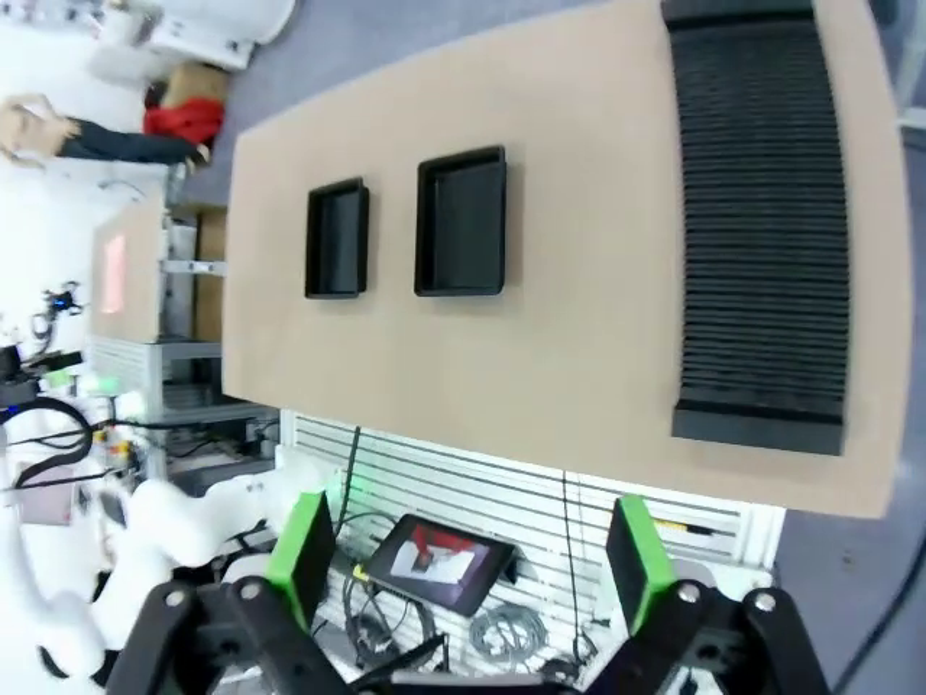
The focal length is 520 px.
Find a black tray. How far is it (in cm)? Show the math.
Pixel: (339, 206)
Edges: (335, 296), (338, 182)
Apparent size = sqrt((338 - 335)^2 + (296 - 182)^2) = 114 px
Real size ≈ 18.9 cm
Distance = focal length * real size / apparent size = 520 * 18.9 / 114 = 86.2 cm
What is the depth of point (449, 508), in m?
0.89
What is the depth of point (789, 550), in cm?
116.1
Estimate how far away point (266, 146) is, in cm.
96.5
